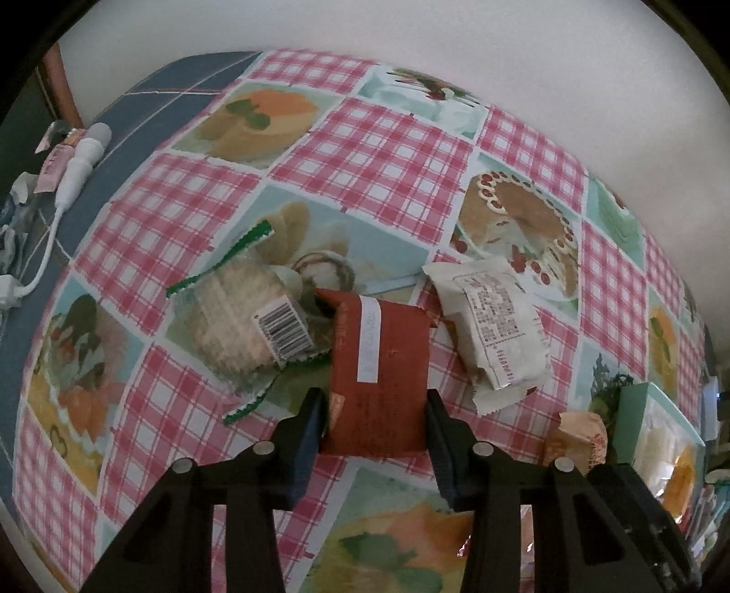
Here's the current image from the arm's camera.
How far from the camera would you say the surface at <329, 466> is?

About 120 millimetres.

Is the separation between the surface at <454, 155> and the camera under 400 millimetres? Write 1 for yes and 0 for no.

1

camera distance: the surface at <468, 397> less than the surface at <570, 291>? Write 1 for yes and 0 for no.

1

If you measured straight from the surface at <303, 521> to the surface at <306, 238> with a ruler, what would you get?

About 152 millimetres.

Figure out whether the surface at <303, 521> or the surface at <424, 111> is nearer the camera.

The surface at <303, 521>.

